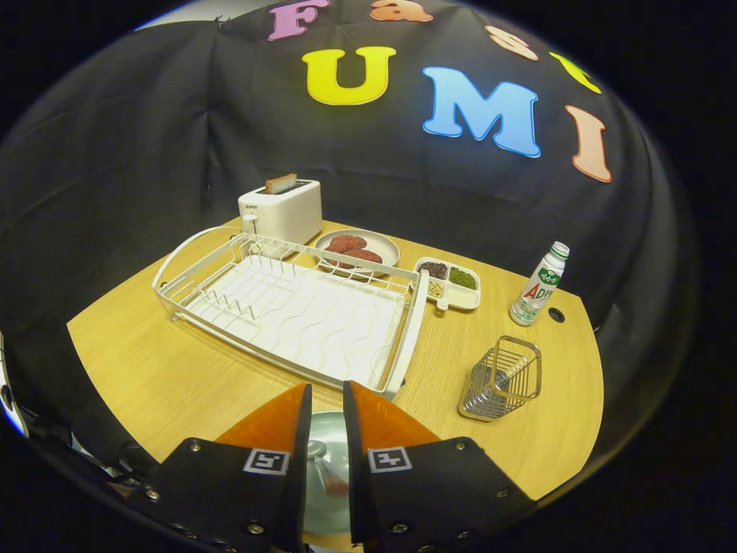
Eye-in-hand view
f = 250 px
What is the distance between the camera and the small divided tray at <451, 283>? A rough figure will do. Write numbers in words.
=> five hundred twenty-four millimetres
Okay, how far behind the wooden table at <155, 376> does the small bottle at <539, 284> sit? A rough figure will do. Write numbers in words.
=> one hundred fifty-one millimetres
So how far away from us is the spot at pixel <149, 180> in this picture? A rough figure will do. Write numbers in words.
=> five hundred nine millimetres
